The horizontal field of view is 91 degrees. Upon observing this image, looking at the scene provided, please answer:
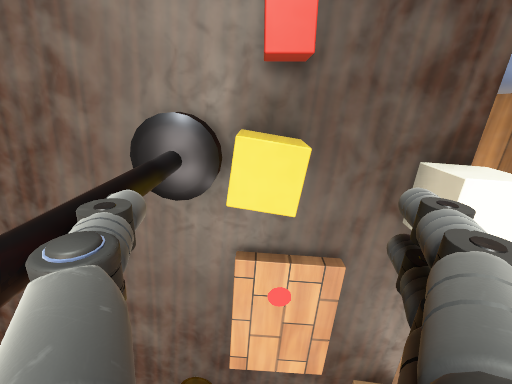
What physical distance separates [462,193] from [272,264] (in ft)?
0.780

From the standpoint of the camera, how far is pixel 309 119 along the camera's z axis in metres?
0.315

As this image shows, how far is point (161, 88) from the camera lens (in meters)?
0.306

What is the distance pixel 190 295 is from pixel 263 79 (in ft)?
1.124

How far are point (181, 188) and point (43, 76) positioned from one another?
214 millimetres

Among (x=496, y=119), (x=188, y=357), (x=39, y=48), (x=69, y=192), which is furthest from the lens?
(x=496, y=119)

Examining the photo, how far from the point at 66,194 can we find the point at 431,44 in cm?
50.4

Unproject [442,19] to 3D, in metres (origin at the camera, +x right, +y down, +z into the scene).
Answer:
(0.207, -0.192, 0.278)

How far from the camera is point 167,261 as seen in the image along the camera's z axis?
0.387m

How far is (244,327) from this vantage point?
397 mm

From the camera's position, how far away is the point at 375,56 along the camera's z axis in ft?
0.955

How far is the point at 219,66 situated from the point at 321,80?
12.3 cm

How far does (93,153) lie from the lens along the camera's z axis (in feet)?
1.095

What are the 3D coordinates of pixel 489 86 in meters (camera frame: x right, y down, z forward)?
(0.280, -0.126, 0.300)

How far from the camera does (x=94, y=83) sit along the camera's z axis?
30.5cm

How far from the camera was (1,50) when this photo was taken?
0.295 m

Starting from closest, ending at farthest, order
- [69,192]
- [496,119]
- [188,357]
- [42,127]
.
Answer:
[42,127] → [69,192] → [188,357] → [496,119]

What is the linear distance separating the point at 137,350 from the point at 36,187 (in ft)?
1.057

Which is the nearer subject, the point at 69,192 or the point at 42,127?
the point at 42,127

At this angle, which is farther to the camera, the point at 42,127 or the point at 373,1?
the point at 42,127

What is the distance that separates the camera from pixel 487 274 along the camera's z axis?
0.209 feet

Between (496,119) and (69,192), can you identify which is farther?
(496,119)

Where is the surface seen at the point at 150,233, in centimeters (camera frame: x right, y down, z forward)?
(-15.7, 6.2, 37.2)
